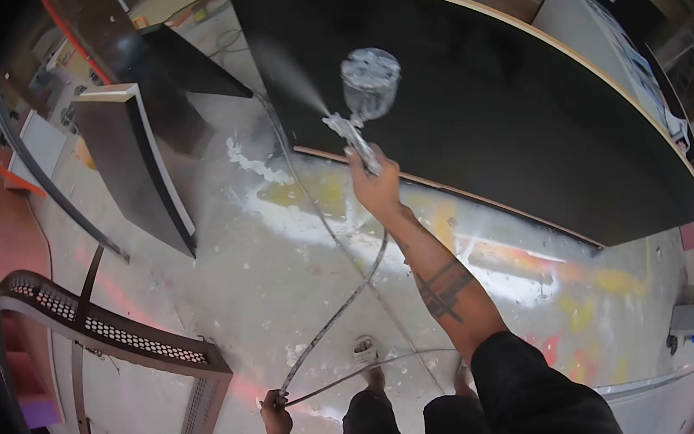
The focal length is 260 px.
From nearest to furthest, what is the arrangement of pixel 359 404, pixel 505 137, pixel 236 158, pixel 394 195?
pixel 394 195 → pixel 359 404 → pixel 236 158 → pixel 505 137

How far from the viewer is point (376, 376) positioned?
0.968 meters

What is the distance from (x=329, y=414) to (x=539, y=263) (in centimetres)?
132.0

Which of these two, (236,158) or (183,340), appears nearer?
(183,340)

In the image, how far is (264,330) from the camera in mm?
1108

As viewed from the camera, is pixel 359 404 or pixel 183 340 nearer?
pixel 359 404

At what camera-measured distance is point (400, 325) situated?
3.587 feet

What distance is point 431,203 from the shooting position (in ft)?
4.005

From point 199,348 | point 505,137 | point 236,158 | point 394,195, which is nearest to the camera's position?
point 394,195

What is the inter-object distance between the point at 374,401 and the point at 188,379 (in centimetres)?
107.4

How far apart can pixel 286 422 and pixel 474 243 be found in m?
1.102

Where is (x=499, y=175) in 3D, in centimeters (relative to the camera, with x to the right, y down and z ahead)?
(129.6, -36.3, 195.6)

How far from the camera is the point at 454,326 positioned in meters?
0.350

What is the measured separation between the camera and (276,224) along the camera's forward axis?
1251 millimetres

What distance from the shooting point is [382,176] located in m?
0.411

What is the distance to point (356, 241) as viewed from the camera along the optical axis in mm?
1203

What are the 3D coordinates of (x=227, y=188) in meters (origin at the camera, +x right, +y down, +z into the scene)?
(-0.652, -0.155, 1.330)

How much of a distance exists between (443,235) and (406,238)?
875mm

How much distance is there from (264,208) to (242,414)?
1.077m

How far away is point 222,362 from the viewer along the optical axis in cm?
95.7

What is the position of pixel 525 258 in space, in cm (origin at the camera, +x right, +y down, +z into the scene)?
(91.9, 21.4, 112.4)

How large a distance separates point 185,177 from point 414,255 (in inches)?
55.92
